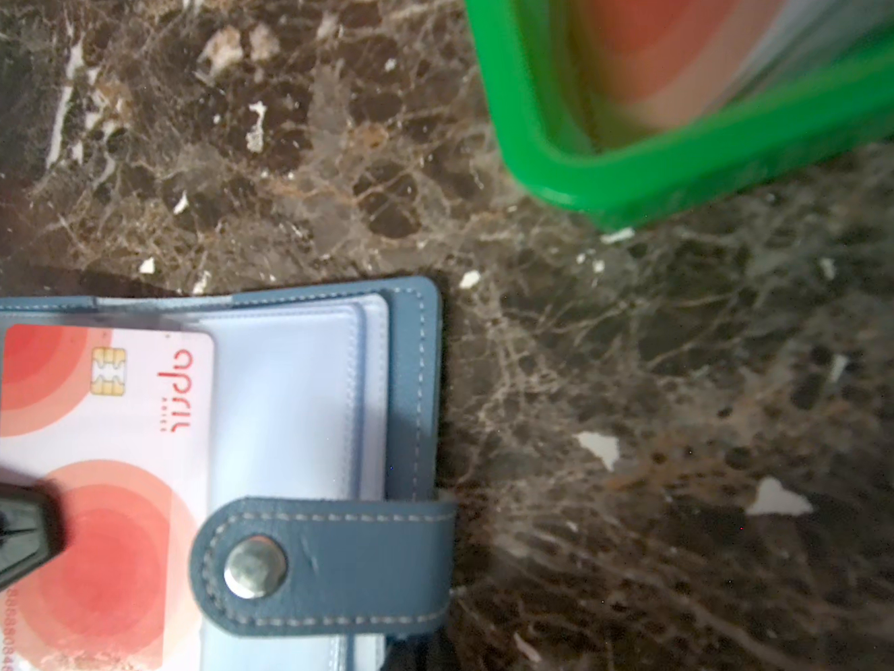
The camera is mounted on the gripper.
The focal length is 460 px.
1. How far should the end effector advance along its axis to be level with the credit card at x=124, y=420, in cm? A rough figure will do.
3 cm forward.
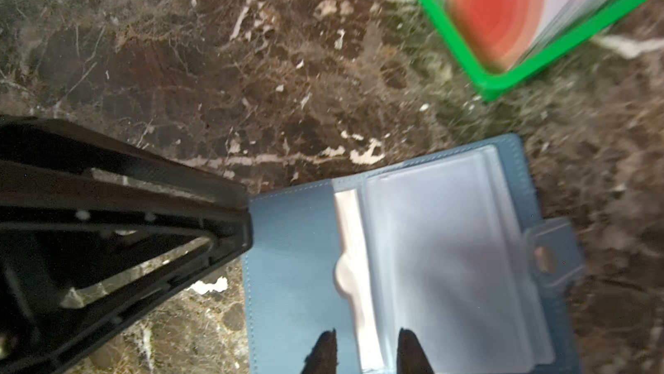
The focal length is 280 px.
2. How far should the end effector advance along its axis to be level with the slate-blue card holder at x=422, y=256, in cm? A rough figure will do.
5 cm forward.
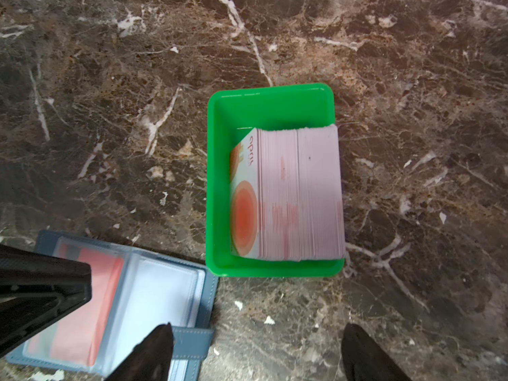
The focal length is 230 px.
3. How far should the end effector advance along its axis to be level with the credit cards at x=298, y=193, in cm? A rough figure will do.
8 cm forward.
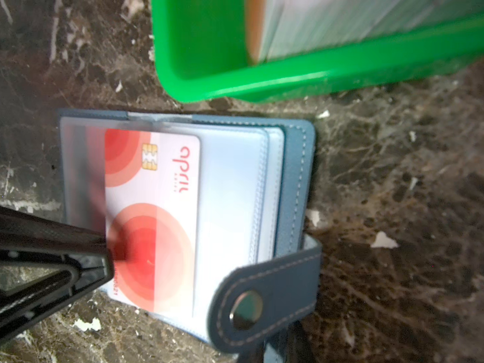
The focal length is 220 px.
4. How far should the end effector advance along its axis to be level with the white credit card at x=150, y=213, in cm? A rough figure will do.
3 cm forward.
